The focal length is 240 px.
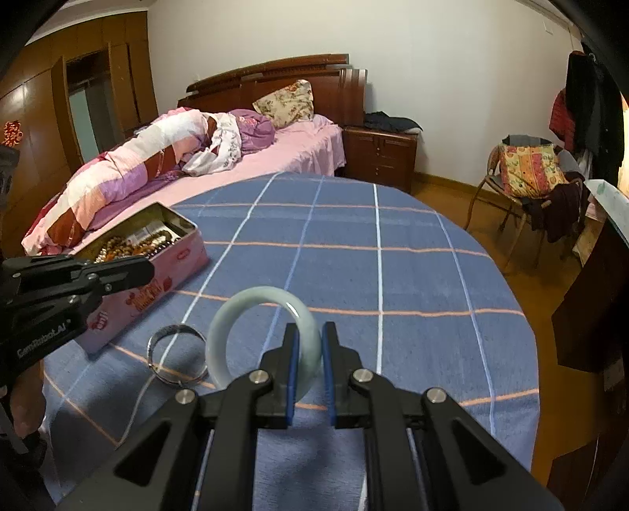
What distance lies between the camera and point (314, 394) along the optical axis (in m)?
0.156

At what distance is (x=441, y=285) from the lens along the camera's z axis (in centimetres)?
21.5

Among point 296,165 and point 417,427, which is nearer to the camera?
point 417,427

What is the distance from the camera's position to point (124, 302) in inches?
7.68

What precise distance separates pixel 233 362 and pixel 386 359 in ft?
0.397

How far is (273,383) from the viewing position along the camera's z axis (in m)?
0.077

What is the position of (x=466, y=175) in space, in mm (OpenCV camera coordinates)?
(1347, -787, 1602)

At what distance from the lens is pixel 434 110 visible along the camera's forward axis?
4.537ft

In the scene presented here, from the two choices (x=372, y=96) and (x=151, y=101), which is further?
(x=151, y=101)

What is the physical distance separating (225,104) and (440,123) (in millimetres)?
1880

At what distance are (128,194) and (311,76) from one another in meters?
1.541

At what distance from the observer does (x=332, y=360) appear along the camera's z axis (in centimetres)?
8.9

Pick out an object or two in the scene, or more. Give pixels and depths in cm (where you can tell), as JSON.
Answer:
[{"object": "pale green jade bangle", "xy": [236, 314]}, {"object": "chair", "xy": [493, 182], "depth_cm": 91.4}, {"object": "pink tin", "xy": [185, 251], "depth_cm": 24.2}, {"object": "bed", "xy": [275, 157], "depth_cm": 105.2}, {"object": "blue checked tablecloth", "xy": [393, 275], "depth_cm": 23.4}, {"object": "thin silver bangle", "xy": [173, 328]}]

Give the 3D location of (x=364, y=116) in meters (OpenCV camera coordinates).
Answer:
(0.418, -1.103, 1.469)

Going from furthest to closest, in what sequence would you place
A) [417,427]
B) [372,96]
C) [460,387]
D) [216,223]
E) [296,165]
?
[372,96]
[296,165]
[216,223]
[460,387]
[417,427]

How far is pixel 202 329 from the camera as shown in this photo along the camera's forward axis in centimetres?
20.4

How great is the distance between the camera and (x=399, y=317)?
198 mm

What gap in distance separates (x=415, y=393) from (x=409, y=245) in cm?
22.2
